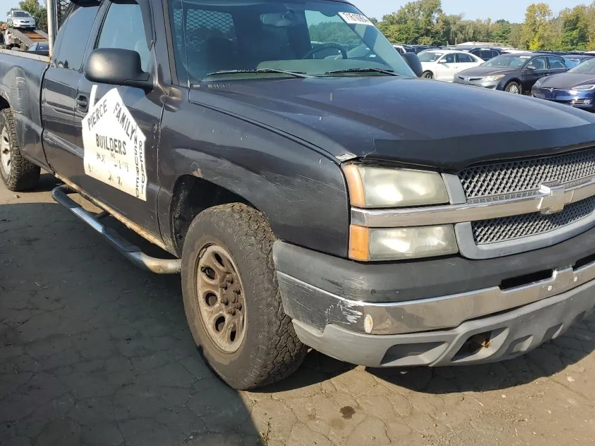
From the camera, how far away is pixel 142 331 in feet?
10.9

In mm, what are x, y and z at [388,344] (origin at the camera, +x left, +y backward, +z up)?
(-324, -2103, -435)

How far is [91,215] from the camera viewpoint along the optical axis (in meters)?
4.05

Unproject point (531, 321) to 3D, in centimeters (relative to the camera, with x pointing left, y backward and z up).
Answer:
(-91, -231, -38)

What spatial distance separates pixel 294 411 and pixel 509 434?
0.94 metres

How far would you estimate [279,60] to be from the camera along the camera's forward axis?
3.24m

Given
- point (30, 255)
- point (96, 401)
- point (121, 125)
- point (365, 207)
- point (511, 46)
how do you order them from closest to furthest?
1. point (365, 207)
2. point (96, 401)
3. point (121, 125)
4. point (30, 255)
5. point (511, 46)

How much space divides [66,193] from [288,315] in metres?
3.87

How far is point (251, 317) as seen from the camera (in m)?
2.45

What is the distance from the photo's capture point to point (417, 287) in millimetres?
2042

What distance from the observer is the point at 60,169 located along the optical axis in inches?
170

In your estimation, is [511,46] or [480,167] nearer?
[480,167]

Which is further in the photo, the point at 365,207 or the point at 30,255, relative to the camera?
the point at 30,255

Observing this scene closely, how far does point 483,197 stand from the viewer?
219 centimetres

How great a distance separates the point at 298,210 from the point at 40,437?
148 cm

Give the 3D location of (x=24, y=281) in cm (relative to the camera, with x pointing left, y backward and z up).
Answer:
(188, -389, -40)

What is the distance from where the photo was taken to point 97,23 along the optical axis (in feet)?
12.5

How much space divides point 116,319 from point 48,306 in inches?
19.2

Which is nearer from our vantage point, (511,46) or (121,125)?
(121,125)

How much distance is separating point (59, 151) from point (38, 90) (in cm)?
64

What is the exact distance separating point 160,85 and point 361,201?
1.49 metres

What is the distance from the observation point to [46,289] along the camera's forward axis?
3783 mm

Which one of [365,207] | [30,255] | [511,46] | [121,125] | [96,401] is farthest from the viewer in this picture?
[511,46]
